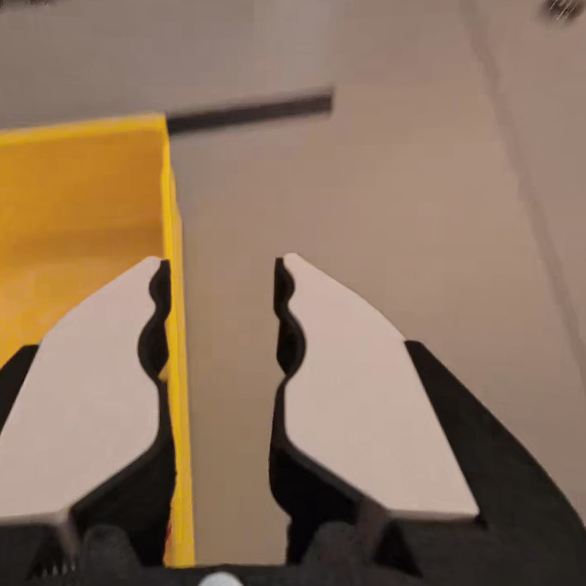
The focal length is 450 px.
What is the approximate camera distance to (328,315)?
0.104 meters

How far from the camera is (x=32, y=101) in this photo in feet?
1.227

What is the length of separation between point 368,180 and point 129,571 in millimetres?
334

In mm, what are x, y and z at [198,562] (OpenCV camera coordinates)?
(-60, 164, 271)

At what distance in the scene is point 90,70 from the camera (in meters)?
0.386

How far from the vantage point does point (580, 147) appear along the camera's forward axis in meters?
0.378

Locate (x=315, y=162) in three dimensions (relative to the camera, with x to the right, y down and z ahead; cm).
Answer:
(1.3, -10.3, 36.0)

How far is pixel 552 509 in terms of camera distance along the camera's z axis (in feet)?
0.231

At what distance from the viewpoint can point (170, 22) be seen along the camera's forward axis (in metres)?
0.403

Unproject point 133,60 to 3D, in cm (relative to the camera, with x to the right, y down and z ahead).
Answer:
(-14.8, -21.2, 38.9)

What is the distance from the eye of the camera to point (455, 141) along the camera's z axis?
0.367 metres

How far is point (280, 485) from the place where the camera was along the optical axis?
76 millimetres

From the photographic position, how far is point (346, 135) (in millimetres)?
368
